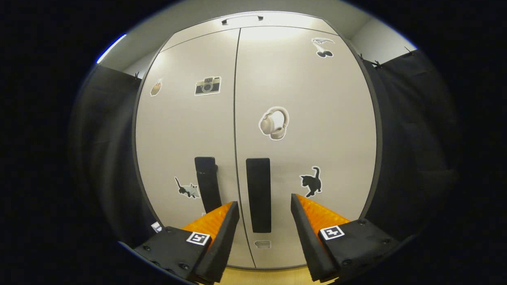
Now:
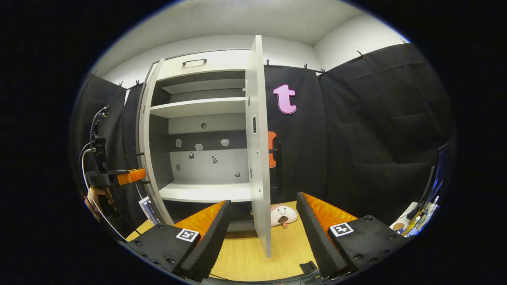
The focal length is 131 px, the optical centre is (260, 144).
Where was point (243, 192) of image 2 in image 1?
hidden
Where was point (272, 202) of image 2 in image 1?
hidden
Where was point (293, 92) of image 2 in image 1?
hidden
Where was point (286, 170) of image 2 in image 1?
hidden
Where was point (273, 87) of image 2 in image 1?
hidden
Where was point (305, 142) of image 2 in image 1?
hidden
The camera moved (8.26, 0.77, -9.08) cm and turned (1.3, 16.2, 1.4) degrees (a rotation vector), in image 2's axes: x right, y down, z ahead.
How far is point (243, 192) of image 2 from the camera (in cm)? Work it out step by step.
Same point in image 1: hidden, so can't triangulate
Depth ~ 25.9 cm
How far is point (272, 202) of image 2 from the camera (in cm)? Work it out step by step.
Same point in image 1: hidden, so can't triangulate
Depth ~ 44.1 cm
